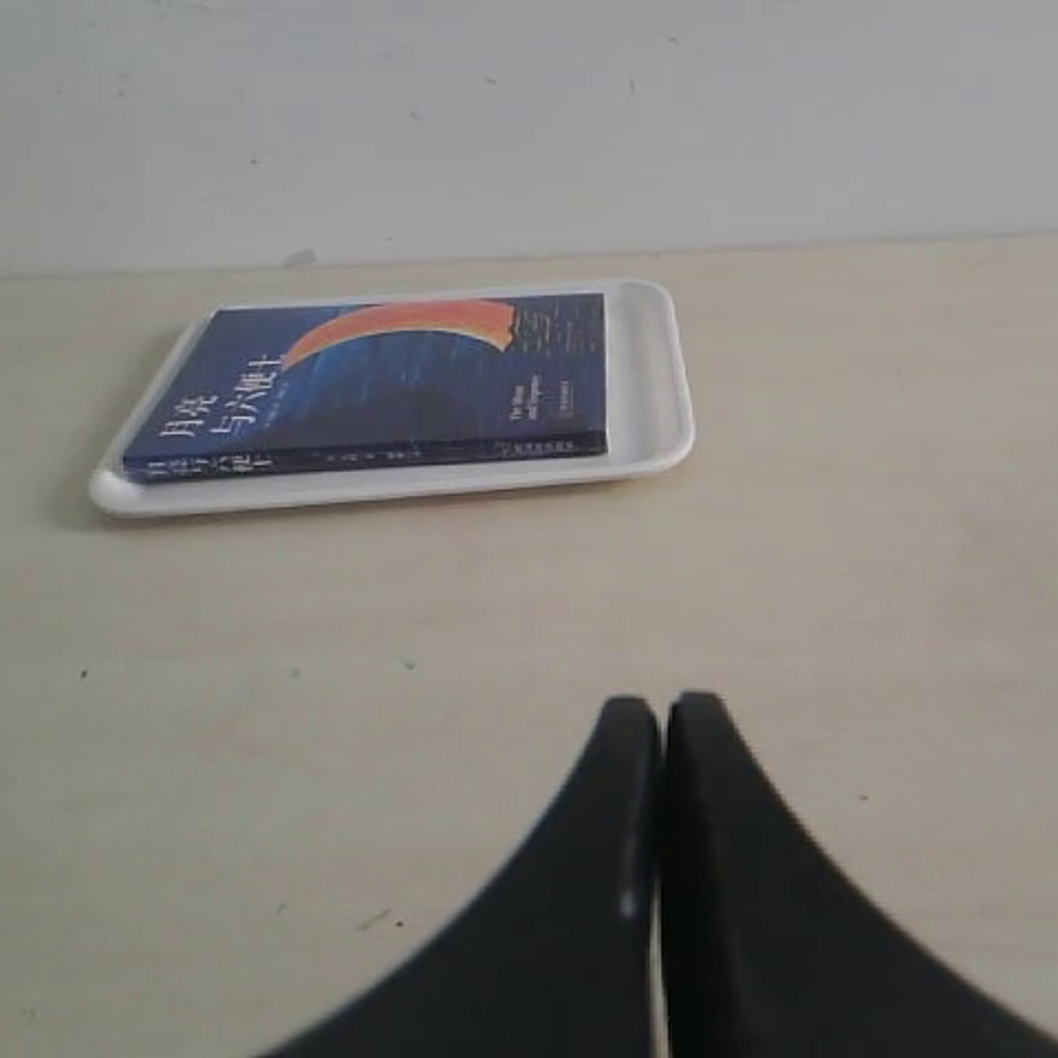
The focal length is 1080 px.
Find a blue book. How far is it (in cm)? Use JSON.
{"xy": [389, 380], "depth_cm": 52.3}
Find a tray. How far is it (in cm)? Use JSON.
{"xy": [657, 375], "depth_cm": 53.9}
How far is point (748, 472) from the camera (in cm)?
47.4
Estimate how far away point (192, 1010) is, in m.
0.286
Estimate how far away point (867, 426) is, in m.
0.500
